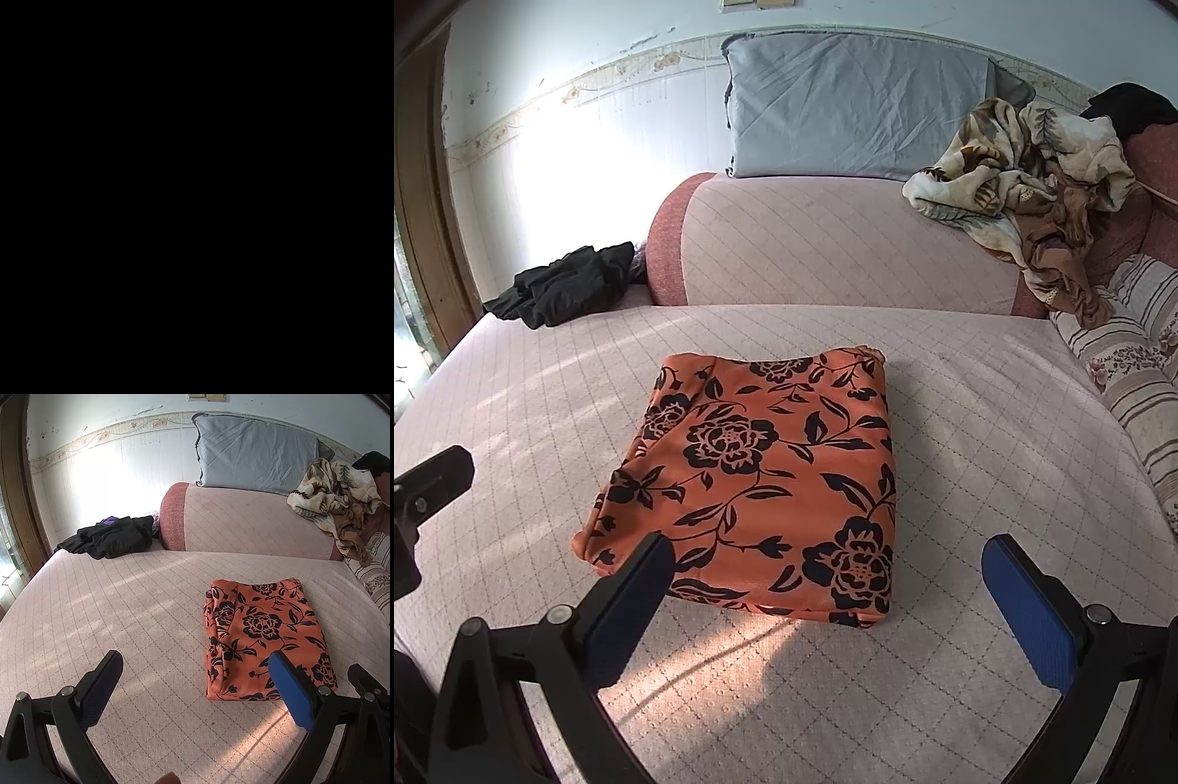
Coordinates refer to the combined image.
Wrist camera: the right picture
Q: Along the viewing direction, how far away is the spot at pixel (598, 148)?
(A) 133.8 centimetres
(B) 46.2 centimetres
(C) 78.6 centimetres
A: C
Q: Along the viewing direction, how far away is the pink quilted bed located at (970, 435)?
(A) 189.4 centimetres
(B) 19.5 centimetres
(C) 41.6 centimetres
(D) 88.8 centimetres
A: C
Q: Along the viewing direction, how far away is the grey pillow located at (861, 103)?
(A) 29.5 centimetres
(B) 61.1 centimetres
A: B
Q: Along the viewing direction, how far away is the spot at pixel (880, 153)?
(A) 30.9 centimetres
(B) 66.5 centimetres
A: B
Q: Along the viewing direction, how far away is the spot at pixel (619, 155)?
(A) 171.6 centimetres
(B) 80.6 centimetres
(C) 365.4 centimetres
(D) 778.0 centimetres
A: B
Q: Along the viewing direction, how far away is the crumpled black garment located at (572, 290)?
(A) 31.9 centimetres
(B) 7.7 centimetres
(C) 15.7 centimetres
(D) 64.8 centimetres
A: D
